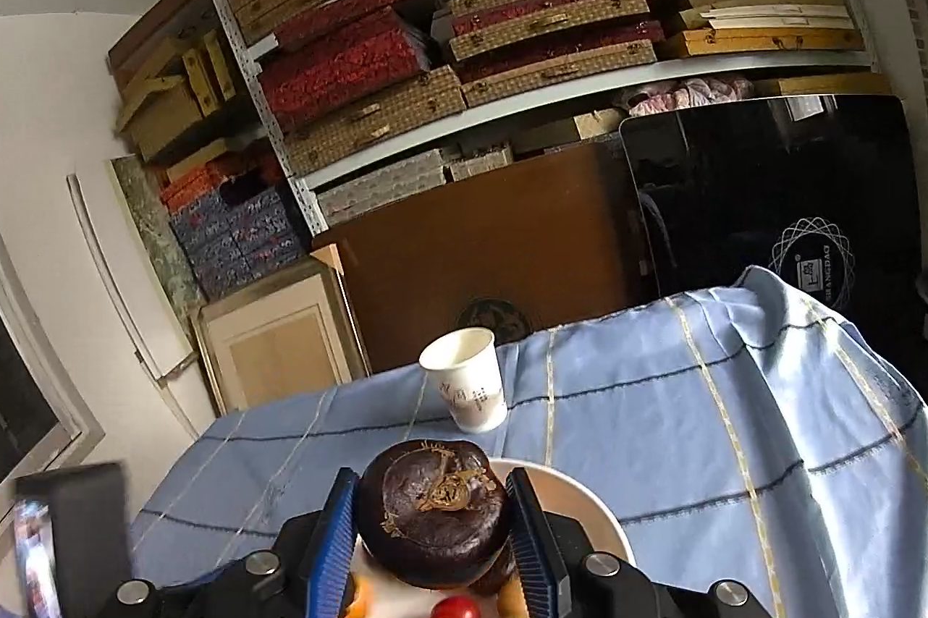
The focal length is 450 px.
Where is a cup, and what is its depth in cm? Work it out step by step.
Location: (468, 381)
Opposite edges: (430, 388), (500, 375)
Apparent size = sqrt((500 - 430)^2 + (388 - 375)^2) = 71 px
True size: about 6.7 cm
Depth = focal length * true size / apparent size = 450 * 6.7 / 71 = 42.5 cm
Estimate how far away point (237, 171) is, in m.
1.482
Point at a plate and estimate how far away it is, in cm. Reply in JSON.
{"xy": [605, 529], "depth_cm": 24.6}
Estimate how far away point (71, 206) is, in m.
1.059
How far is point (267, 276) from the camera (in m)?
1.404
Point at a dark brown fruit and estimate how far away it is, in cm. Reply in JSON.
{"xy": [435, 525], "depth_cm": 10.1}
